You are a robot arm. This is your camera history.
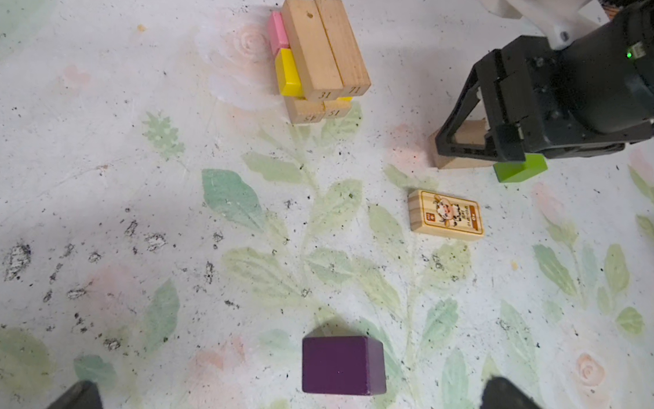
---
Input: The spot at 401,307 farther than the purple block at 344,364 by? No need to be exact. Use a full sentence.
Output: With the purple block at 344,364 set to zero depth, the spot at 401,307 sits at 2 in.
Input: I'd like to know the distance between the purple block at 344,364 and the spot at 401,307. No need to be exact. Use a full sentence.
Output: The straight-line distance between the purple block at 344,364 and the spot at 401,307 is 3 in.
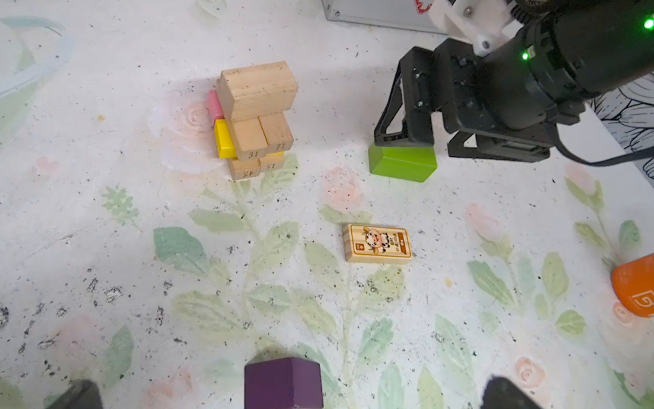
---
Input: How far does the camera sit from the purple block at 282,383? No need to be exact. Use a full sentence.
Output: The distance from the camera to the purple block at 282,383 is 11 in.
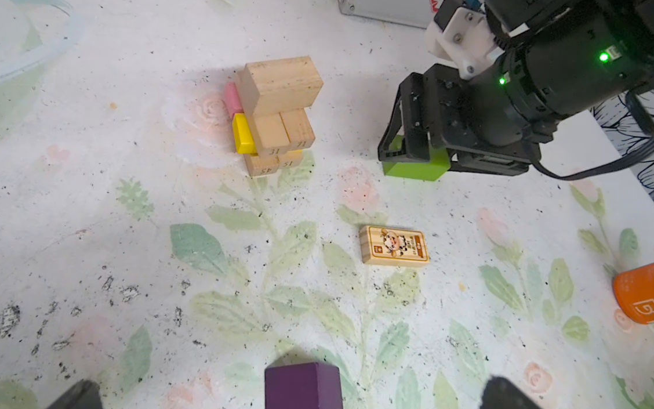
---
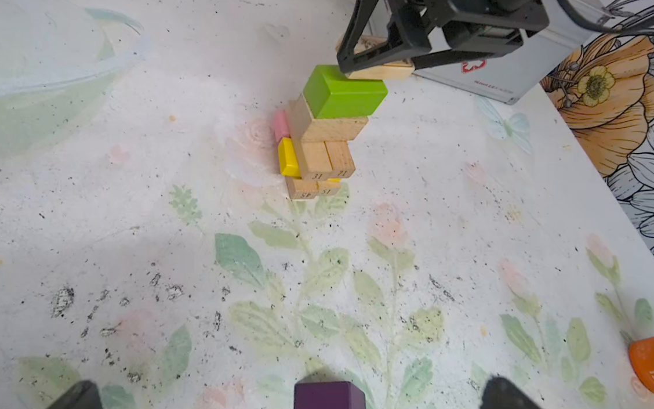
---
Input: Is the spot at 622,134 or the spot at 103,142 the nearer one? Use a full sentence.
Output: Depth-wise, of the spot at 622,134 and the spot at 103,142, the nearer is the spot at 103,142.
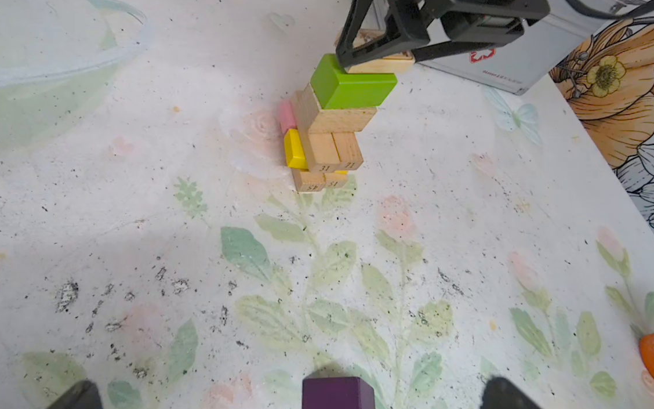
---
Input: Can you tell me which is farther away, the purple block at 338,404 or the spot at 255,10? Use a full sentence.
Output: Between the purple block at 338,404 and the spot at 255,10, the one lying at greater depth is the spot at 255,10.
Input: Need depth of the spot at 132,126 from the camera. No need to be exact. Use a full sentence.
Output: Relative to the camera, the spot at 132,126 sits at a depth of 12 in.
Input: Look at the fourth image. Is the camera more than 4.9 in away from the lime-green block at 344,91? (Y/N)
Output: Y.
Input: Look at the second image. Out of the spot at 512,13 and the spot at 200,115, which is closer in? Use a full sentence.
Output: Out of the spot at 512,13 and the spot at 200,115, closest to the camera is the spot at 512,13.
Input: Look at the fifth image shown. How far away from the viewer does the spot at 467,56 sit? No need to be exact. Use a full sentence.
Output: The range from the camera to the spot at 467,56 is 21 in.
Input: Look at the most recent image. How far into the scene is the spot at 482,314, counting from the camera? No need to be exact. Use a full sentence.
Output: The spot at 482,314 lies at roughly 15 in from the camera.
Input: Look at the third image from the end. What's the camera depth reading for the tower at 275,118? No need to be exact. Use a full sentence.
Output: Looking through the camera, the tower at 275,118 is about 13 in away.
